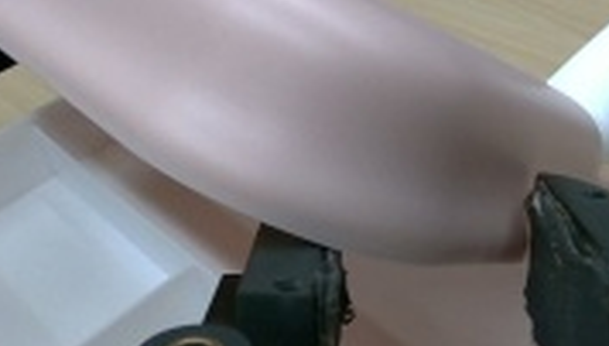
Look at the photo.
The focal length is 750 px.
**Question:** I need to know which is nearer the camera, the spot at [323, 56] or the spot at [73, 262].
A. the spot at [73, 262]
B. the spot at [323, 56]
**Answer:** B. the spot at [323, 56]

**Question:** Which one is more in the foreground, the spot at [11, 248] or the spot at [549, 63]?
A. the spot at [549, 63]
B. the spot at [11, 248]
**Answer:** B. the spot at [11, 248]

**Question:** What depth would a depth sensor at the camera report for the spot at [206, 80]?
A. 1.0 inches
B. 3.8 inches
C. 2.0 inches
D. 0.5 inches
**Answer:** B. 3.8 inches

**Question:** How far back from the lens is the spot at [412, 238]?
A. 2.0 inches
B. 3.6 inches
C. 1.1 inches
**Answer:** B. 3.6 inches

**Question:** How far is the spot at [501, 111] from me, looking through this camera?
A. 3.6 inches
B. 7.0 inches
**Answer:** A. 3.6 inches

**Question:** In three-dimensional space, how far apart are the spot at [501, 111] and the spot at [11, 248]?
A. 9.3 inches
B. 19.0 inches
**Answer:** A. 9.3 inches

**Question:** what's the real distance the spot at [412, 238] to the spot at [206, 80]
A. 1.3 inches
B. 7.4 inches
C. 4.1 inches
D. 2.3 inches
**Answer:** A. 1.3 inches

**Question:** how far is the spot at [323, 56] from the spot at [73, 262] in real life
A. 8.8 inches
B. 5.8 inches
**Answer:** A. 8.8 inches

